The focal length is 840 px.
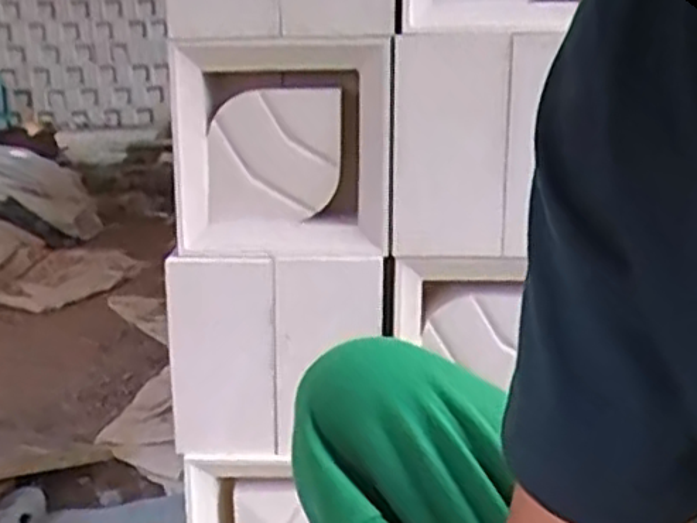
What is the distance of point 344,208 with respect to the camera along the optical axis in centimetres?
81.3

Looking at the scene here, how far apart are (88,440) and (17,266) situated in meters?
1.28

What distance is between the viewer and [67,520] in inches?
43.10

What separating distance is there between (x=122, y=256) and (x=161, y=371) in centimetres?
103.4

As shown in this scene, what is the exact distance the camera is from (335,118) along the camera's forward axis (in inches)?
31.95

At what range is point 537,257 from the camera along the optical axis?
32.8 cm

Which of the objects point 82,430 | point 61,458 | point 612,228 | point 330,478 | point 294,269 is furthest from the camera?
point 82,430

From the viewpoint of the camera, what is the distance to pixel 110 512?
1.11 metres

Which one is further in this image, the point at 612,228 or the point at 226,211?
the point at 226,211

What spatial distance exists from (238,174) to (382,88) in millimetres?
165

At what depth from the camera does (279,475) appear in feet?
2.79

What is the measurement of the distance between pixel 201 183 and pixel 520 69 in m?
0.32

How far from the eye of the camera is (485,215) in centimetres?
82.1

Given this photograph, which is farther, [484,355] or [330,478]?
[484,355]

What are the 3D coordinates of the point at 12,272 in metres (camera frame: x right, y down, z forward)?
(-0.972, 0.031, 2.388)

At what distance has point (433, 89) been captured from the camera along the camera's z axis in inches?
30.87

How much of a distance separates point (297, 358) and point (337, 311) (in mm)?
61

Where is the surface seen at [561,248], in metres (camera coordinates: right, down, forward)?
(0.078, -0.005, 0.311)

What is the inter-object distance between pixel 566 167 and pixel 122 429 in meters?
1.21

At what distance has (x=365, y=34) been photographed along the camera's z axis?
798mm

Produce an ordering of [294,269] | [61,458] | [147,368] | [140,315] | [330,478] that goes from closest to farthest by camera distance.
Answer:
1. [330,478]
2. [294,269]
3. [61,458]
4. [147,368]
5. [140,315]

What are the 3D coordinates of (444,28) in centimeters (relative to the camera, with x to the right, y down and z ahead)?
(8.8, -21.4, 77.6)

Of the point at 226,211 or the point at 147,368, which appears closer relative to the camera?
the point at 226,211
